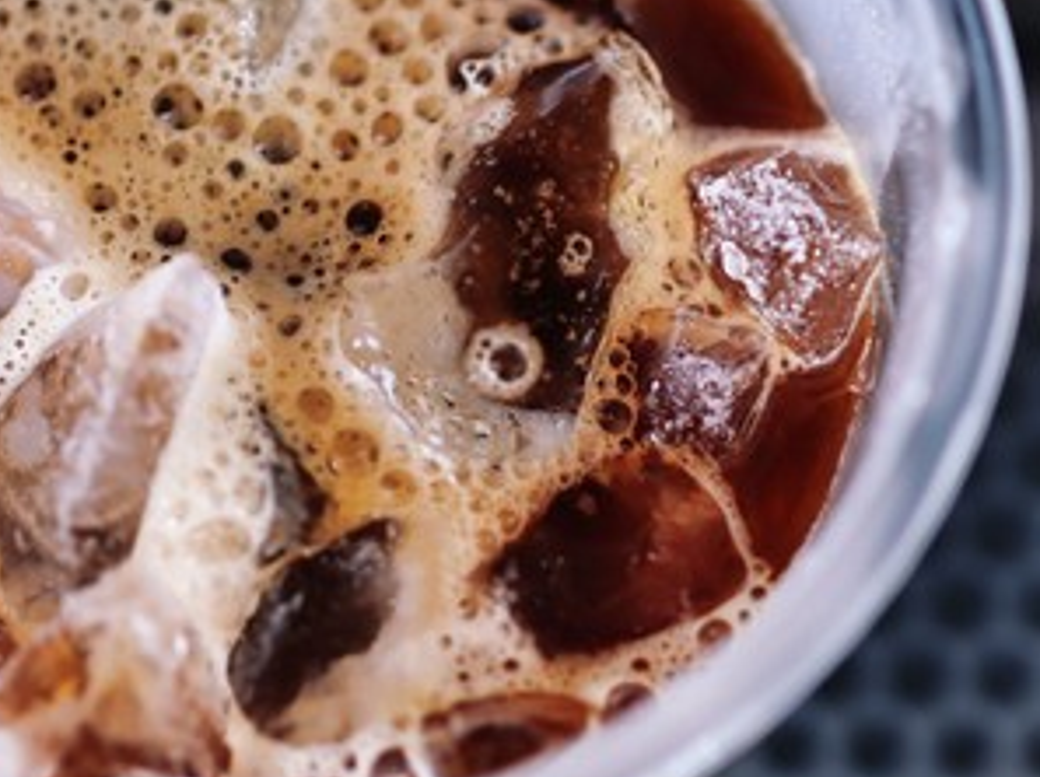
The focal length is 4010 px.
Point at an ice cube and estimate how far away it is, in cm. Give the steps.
Position in the image: (96, 432)
Endpoints: (12, 596), (183, 257)
Span in pixels = √((183 − 12)² + (596 − 257)²) = 380 px
True span ≈ 2.1 cm
Depth = focal length × true span ÷ span in pixels = 4010 × 2.1 ÷ 380 = 22.2 cm
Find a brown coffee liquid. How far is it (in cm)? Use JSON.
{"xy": [257, 323], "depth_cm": 22.3}
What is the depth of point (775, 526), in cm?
22.0
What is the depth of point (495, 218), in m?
0.23
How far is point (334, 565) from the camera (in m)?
0.22
